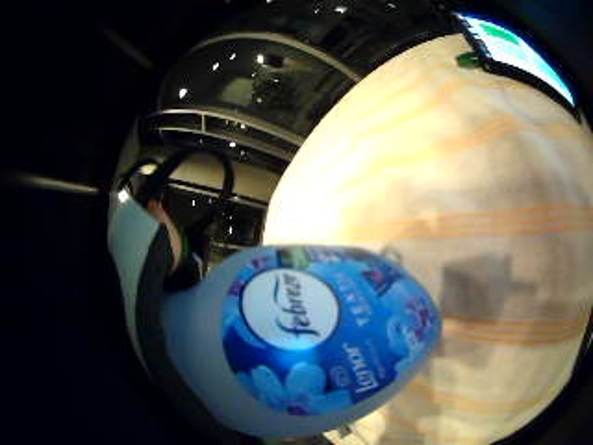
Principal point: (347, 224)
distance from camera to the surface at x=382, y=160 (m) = 0.156
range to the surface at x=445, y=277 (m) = 0.087
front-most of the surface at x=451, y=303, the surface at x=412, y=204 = surface at x=451, y=303
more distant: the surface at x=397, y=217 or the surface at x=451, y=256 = surface at x=397, y=217
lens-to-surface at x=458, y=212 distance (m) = 0.088
